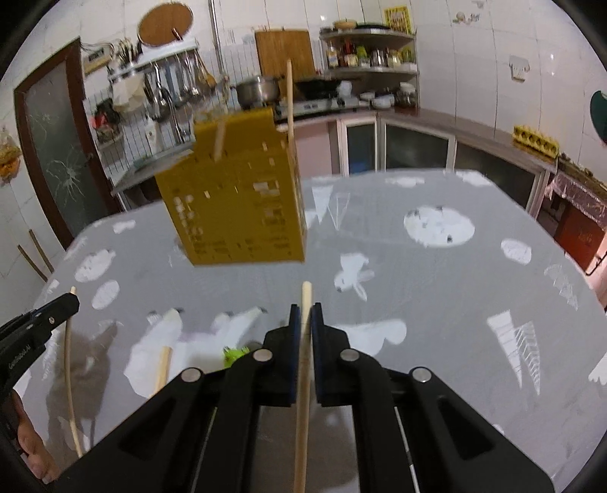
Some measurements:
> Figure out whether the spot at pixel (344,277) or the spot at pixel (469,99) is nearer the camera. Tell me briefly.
Going with the spot at pixel (344,277).
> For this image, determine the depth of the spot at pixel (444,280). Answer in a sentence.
It's roughly 8.6 inches from the lens.
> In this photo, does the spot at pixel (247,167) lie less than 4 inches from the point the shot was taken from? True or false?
false
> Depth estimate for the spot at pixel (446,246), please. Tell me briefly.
Maybe 10.1 inches.
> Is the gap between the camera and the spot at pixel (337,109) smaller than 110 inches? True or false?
true
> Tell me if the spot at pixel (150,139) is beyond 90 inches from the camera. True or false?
false
